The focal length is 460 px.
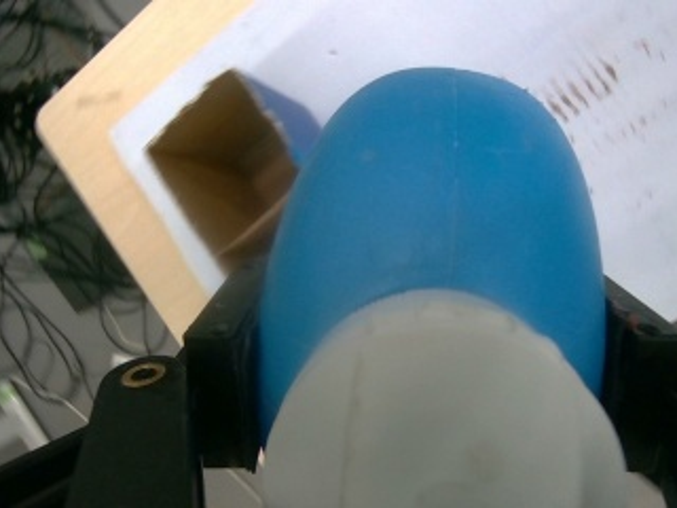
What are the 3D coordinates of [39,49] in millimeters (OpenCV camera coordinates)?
(-837, -573, 1329)

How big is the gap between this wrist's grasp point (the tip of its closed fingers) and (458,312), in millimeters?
55

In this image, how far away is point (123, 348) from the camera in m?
1.477

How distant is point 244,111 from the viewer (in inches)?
16.11

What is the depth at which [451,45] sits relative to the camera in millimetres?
443

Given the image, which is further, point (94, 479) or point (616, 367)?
point (616, 367)

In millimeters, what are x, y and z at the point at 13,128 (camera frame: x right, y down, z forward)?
(-963, -374, 1413)

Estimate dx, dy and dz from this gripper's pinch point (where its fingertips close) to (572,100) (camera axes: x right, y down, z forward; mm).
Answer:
(206, -154, 310)

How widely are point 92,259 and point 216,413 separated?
1.534m

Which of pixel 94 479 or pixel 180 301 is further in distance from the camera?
pixel 180 301

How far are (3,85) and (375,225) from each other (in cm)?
170.4

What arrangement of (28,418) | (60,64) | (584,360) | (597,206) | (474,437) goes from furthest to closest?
(28,418), (60,64), (597,206), (584,360), (474,437)

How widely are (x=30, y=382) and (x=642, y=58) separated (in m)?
1.918

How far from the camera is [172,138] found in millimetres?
374

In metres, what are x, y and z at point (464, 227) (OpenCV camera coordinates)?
(0.019, -0.004, 0.068)

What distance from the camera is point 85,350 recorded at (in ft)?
4.988

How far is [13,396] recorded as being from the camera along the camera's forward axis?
5.484 feet

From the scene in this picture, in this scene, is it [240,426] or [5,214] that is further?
[5,214]

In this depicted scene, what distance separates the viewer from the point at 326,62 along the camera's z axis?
0.478 metres

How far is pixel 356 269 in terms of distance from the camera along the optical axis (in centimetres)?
7.0

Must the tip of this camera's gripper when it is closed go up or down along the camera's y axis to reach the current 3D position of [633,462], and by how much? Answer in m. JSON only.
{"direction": "down", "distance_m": 0.027}

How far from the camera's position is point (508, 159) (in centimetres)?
7.4

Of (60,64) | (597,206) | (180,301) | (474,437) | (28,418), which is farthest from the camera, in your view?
(28,418)

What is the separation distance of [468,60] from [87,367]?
1.545 m

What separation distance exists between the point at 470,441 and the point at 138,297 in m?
1.507

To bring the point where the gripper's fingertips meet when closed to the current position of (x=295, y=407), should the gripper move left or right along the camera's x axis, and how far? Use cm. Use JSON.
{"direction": "left", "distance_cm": 2.1}
